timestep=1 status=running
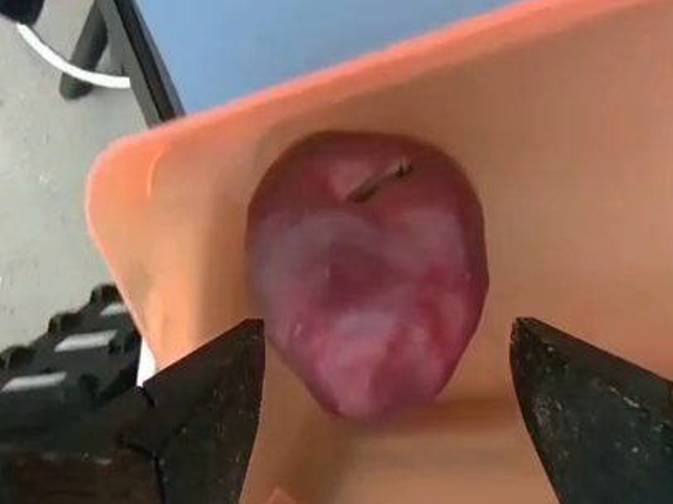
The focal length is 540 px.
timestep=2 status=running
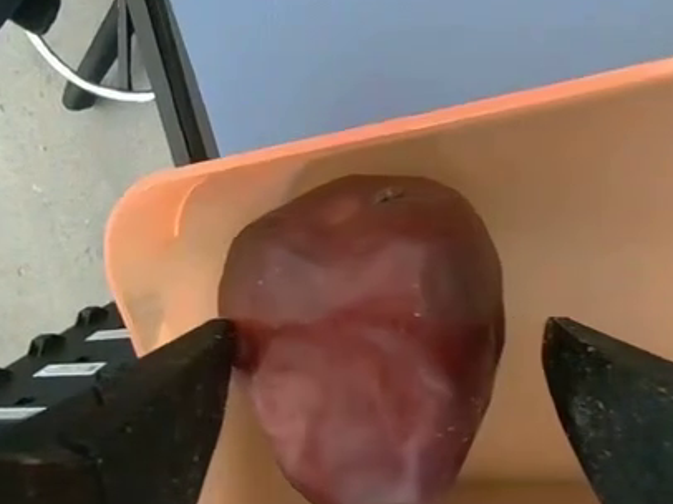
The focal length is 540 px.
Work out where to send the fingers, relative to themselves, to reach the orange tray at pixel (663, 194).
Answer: Right: 73 mm, up: 21 mm, forward: 34 mm
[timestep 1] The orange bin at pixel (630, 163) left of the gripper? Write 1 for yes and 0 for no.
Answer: 0
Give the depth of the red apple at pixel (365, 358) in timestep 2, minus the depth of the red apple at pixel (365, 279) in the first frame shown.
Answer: -45 mm
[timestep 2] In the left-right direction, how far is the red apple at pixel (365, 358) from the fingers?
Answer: Left: 5 mm
